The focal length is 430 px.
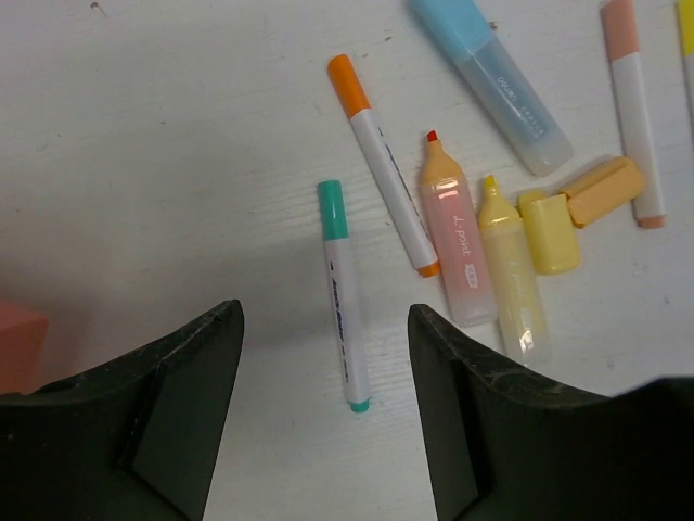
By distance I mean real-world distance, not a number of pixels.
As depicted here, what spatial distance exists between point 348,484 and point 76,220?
20.5cm

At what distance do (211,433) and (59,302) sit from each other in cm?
15.9

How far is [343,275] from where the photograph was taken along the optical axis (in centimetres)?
22.7

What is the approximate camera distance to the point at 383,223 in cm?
22.9

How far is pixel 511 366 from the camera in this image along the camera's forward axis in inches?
3.53

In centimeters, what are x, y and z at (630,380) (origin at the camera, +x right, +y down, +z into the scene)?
(16.5, 6.5, 23.8)

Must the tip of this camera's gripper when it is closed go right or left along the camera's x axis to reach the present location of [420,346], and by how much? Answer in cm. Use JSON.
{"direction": "right", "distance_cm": 2.9}

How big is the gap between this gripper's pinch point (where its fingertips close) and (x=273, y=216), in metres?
0.093

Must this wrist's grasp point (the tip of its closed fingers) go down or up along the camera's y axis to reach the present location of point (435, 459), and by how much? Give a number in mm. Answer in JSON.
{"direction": "down", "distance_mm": 33}

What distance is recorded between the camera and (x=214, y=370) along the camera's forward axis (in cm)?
11.9

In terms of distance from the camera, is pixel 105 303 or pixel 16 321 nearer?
pixel 16 321

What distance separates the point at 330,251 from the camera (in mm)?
225

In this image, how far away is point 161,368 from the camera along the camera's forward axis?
0.088m

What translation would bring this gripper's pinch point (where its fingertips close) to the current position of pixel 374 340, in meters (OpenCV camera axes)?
(0.025, 0.024, 0.082)

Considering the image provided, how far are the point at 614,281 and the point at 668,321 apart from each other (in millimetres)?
39

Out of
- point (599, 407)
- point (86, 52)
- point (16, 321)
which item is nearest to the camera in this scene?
point (599, 407)

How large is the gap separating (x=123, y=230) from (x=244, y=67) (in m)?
0.107

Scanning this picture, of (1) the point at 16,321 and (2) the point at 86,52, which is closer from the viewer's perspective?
(1) the point at 16,321

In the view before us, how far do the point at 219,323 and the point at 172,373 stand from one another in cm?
3.3

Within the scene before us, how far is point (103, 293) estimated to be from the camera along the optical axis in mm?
226

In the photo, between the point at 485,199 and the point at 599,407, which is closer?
the point at 599,407

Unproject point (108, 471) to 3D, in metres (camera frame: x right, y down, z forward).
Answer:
(-0.037, 0.033, 0.068)

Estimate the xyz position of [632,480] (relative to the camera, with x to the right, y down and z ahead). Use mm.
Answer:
(27, 20, 39)

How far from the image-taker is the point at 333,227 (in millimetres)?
222

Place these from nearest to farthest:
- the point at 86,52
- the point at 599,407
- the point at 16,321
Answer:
the point at 599,407, the point at 16,321, the point at 86,52

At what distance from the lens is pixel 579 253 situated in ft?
0.720
